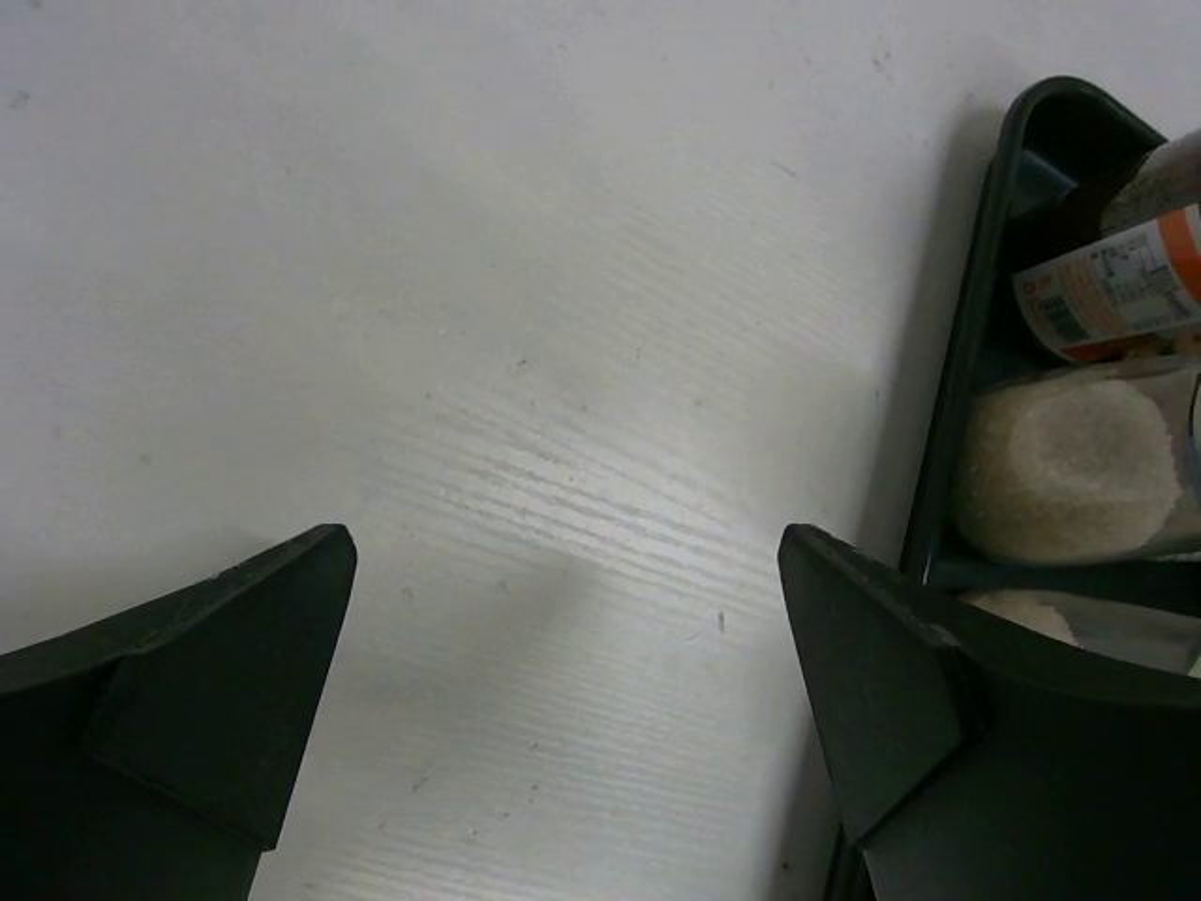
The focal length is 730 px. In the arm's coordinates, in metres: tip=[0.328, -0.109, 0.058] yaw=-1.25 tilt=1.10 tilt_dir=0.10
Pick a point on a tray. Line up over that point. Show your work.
Tray: at (1064, 132)
Where the gripper would land: (500, 552)
Offset right in the image: about 0.212 m
Offset up in the image: about 0.160 m
Image right, in the arm's axes = (cos(yaw), sin(yaw)) = (cos(-1.25), sin(-1.25)) = (0.315, -0.949)
Image up, in the arm's axes = (-sin(yaw), cos(yaw)) = (0.949, 0.315)
Move = offset right * image right + offset up * image up = 0.212 * (0.315, -0.949) + 0.160 * (0.949, 0.315) = (0.219, -0.151) m
New position = tip + move = (0.328, -0.109) + (0.219, -0.151) = (0.547, -0.260) m
Length of the move = sqrt(0.219^2 + (-0.151)^2) = 0.266 m
Already lined up (within 0.02 m)? 0.266 >= 0.02, so no
